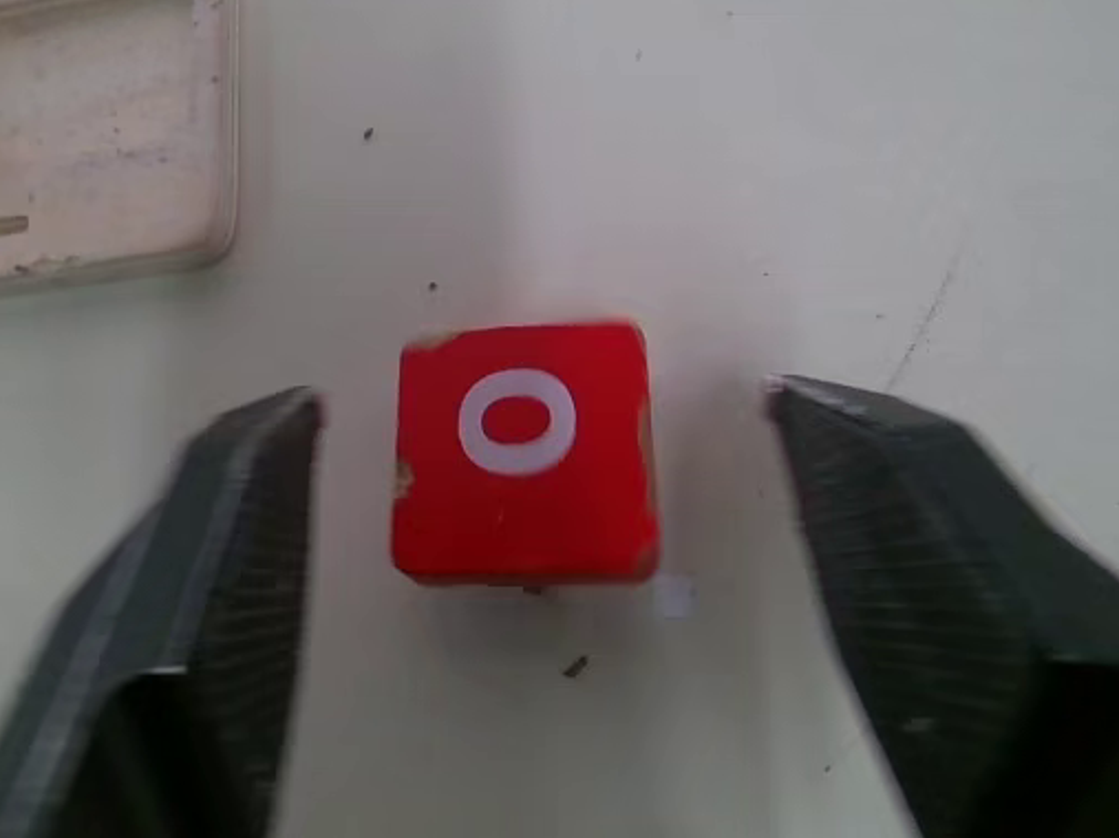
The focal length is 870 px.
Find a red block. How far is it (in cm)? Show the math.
Position in the image: (524, 422)
Edge pixels: (515, 326), (528, 584)
Size in the image = √((528 − 515)² + (584 − 326)²) = 258 px
Actual size ≈ 3.1 cm
Depth = focal length × actual size / size in the image = 870 × 3.1 / 258 = 10.5 cm
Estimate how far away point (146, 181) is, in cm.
13.3
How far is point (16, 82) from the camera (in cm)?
14.2
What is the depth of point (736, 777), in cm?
10.0
